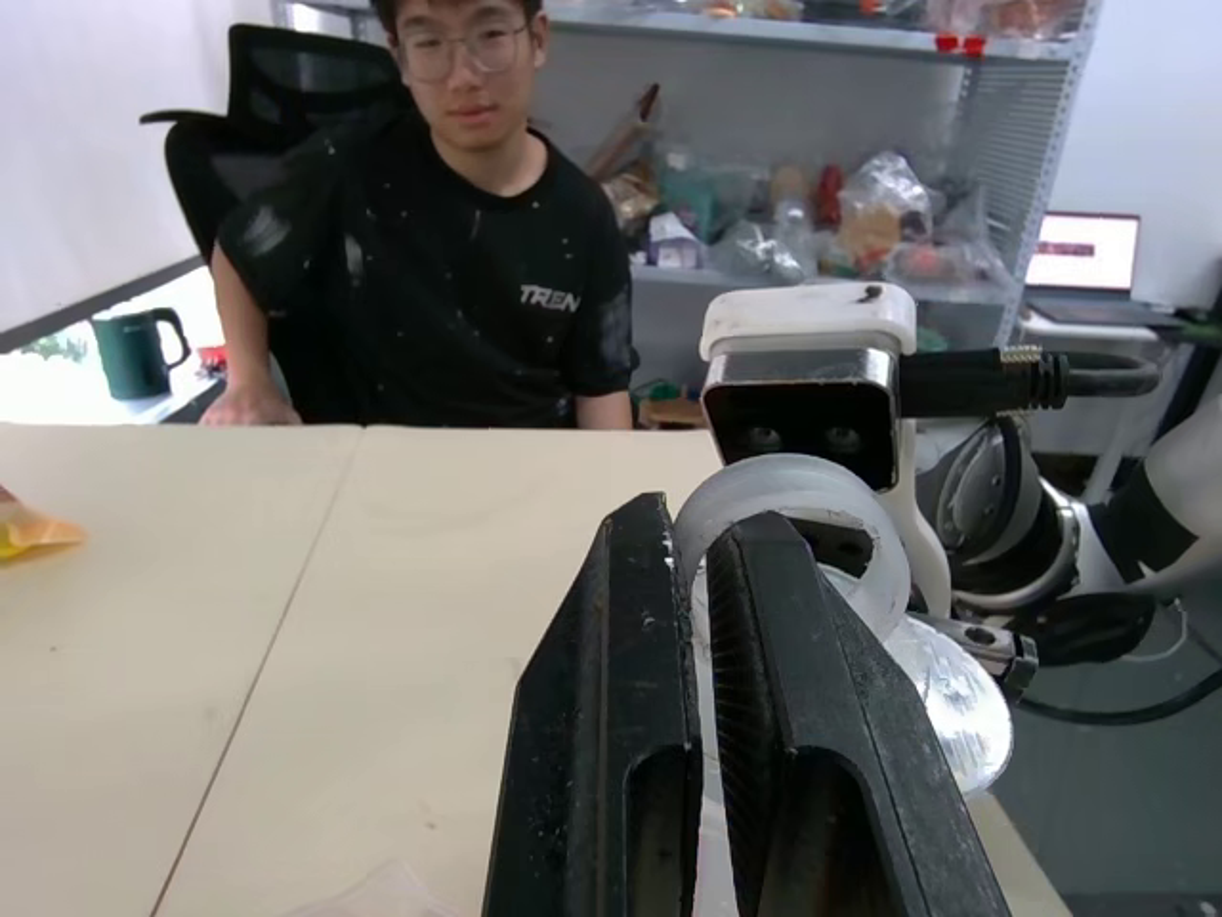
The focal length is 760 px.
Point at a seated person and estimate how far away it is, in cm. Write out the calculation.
Location: (459, 228)
Edges: (234, 211), (614, 215)
Size in the image = sqrt((614 - 234)**2 + (215 - 211)**2) = 380 px
Physical size ~ 46.5 cm
Distance from the camera = focal length * physical size / size in the image = 760 * 46.5 / 380 = 93.0 cm
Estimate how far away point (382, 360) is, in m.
0.944
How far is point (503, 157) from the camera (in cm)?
86.9
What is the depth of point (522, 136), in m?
0.872
